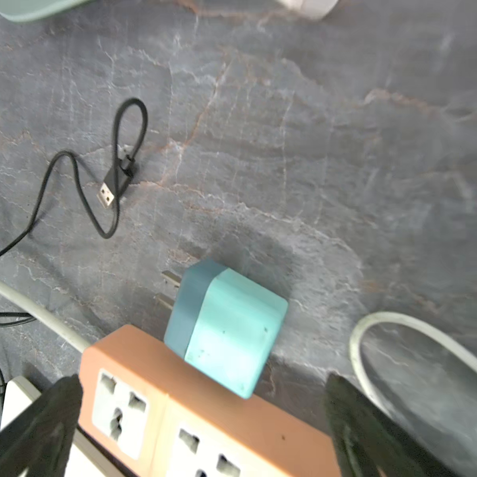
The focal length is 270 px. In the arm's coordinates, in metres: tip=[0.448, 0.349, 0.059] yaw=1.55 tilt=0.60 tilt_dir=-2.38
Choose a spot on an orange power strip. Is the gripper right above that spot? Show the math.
Orange power strip: pixel (164, 418)
Spot straight below the gripper: (226, 363)
Gap right in the picture: about -0.029 m
Gap up in the picture: about -0.030 m
Picture right, in the arm's axes = (cos(yaw), sin(yaw)) = (cos(1.55), sin(1.55)) = (0.021, 1.000)
Picture up, in the arm's axes = (-sin(yaw), cos(yaw)) = (-1.000, 0.021)
Move = gap right * picture right + gap up * picture up = -0.029 * (0.021, 1.000) + (-0.030) * (-1.000, 0.021) = (0.029, -0.030) m
Target = tip + move = (0.448, 0.349) + (0.029, -0.030) = (0.477, 0.319) m
Length of the move = sqrt(0.029^2 + (-0.030)^2) = 0.042 m
Lined up (within 0.02 m)? 0.042 >= 0.02, so no
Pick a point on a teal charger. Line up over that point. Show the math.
Teal charger: pixel (225, 322)
Spot straight below the gripper: (226, 363)
Gap right in the picture: about 0.000 m
Gap up in the picture: about 0.017 m
Picture right, in the arm's axes = (cos(yaw), sin(yaw)) = (cos(1.55), sin(1.55)) = (0.021, 1.000)
Picture up, in the arm's axes = (-sin(yaw), cos(yaw)) = (-1.000, 0.021)
Move = gap right * picture right + gap up * picture up = 0.000 * (0.021, 1.000) + 0.017 * (-1.000, 0.021) = (-0.017, 0.000) m
Target = tip + move = (0.448, 0.349) + (-0.017, 0.000) = (0.431, 0.349) m
Length of the move = sqrt((-0.017)^2 + 0.000^2) = 0.017 m
Lined up before moving (within 0.02 m)? 0.017 < 0.02, so yes
